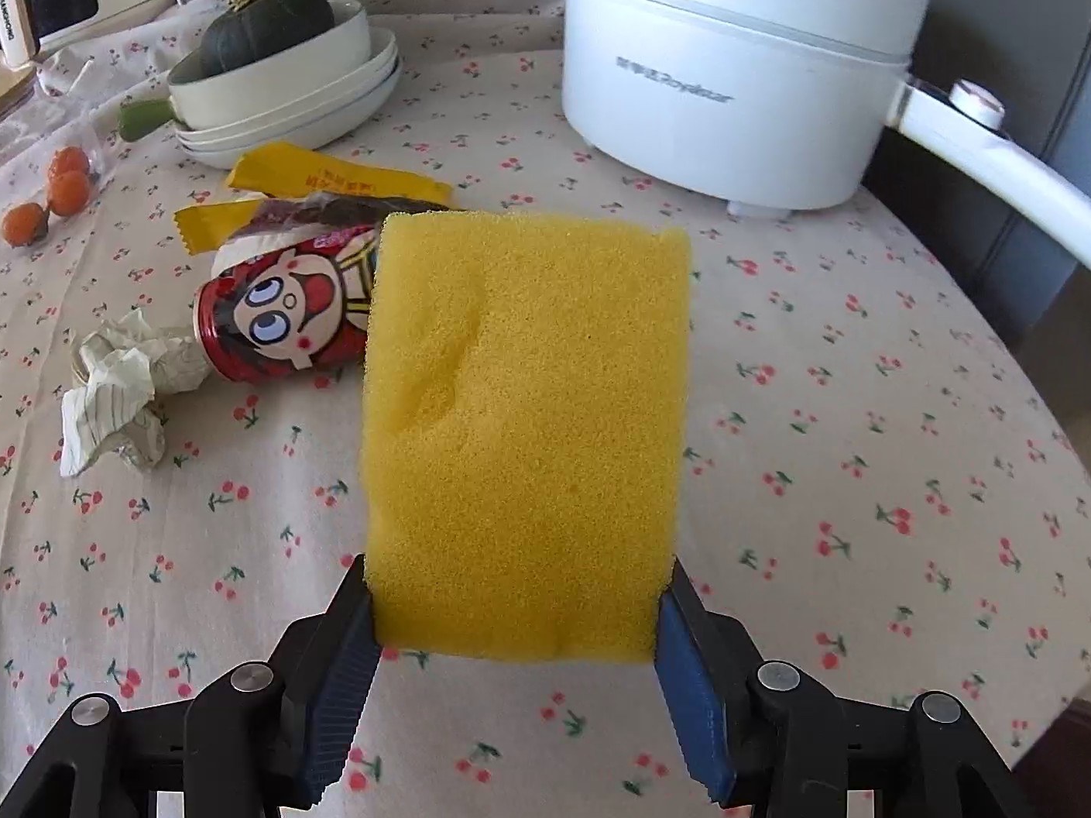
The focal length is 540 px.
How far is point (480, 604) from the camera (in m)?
0.10
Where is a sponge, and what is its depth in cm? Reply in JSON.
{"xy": [523, 430], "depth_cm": 10.1}
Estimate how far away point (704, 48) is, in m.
0.21
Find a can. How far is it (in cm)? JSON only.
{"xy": [284, 311], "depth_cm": 17.6}
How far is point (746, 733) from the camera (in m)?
0.06
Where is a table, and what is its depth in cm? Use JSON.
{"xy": [864, 430], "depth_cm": 18.1}
